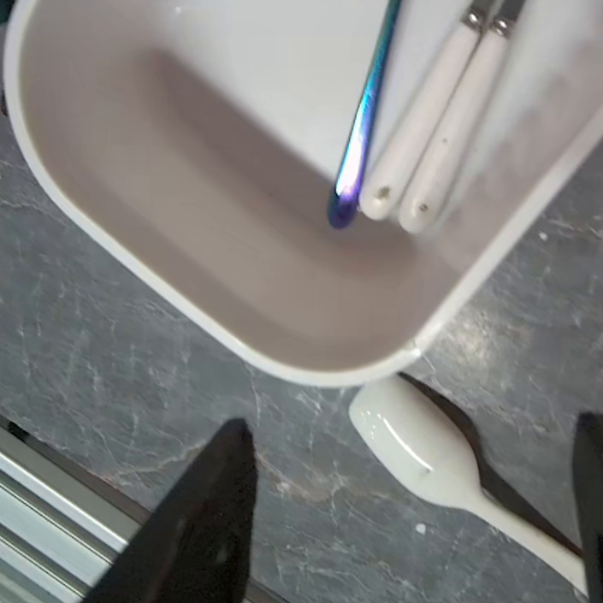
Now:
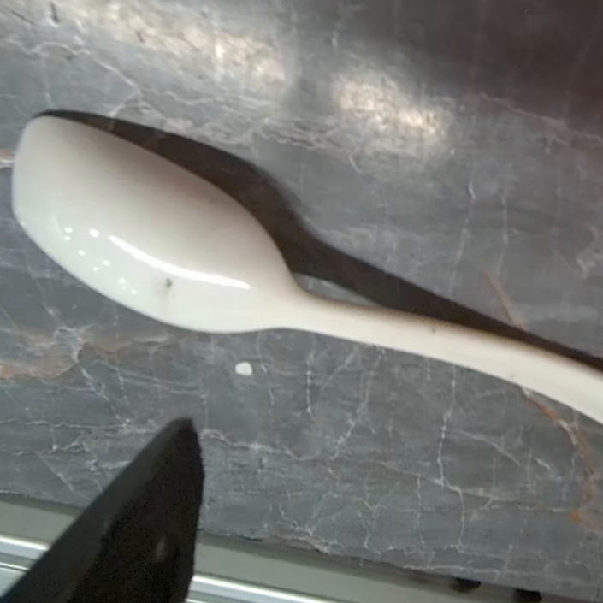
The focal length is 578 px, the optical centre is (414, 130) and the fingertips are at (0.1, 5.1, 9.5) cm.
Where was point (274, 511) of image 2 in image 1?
out of view
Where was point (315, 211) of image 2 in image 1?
[492, 451]
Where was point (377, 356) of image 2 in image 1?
[498, 543]
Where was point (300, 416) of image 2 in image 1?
[439, 570]
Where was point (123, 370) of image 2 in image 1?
[354, 509]
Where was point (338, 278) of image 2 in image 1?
[492, 490]
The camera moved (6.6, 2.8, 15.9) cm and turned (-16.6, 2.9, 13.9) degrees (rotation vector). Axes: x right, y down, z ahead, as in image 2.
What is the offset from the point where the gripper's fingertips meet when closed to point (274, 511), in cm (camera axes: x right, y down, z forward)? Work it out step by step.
In image 1: out of view, so can't triangulate
Estimated depth ≈ 18.5 cm
Right of the camera ≈ -4.5 cm
Down from the camera ≈ 11.4 cm
Offset = (right, down, depth) - fingertips = (-4.5, 11.4, 18.5) - (0.1, 5.1, 9.5) = (-4.6, 6.3, 9.0) cm
Would the fingertips close on that exact spot? no
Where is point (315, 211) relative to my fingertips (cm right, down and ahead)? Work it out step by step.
In image 1: (492, 451)
Lens distortion: small
Corrected for the turn = (492, 451) rotated by (16.6, -2.9, -13.9) degrees = (504, 237)
Parallax in x = 504 - 315 = 189 px
Pixels from centre = 504 - 414 = 90 px
Depth = (focal length · move right - pixels from centre · move ahead) / parallax = (578 · 6.6 - 90 · 15.9) / 189 = (3814.8 - 1431) / 189 = 2383.8 / 189 = 12.6 cm
Right of the camera = (x - centre x) · depth / focal length = (315 - 414) · 12.6 / 578 = -2.2 cm
Down from the camera = (y - centre y) · depth / focal length = (211 - 130) · 12.6 / 578 = 1.8 cm
Offset = (right, down, depth) - fingertips = (-2.2, 1.8, 12.6) - (0.1, 5.1, 9.5) = (-2.3, -3.3, 3.1) cm
Would the fingertips close on that exact spot? no
